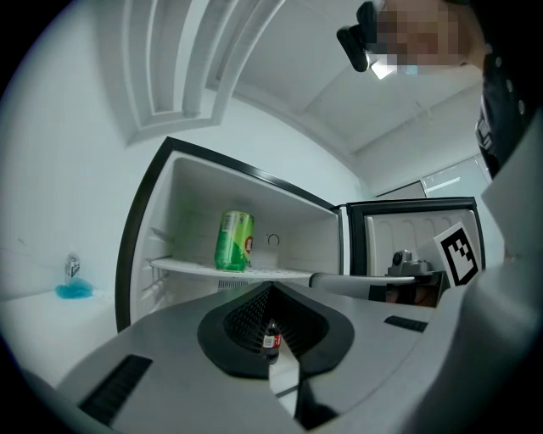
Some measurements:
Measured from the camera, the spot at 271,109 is 1.283 metres away.
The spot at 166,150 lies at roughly 0.138 metres from the camera.
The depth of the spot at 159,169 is 0.130 metres.
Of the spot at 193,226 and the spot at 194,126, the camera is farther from the spot at 194,126.
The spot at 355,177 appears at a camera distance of 1.854 metres.
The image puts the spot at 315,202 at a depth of 0.278 metres.
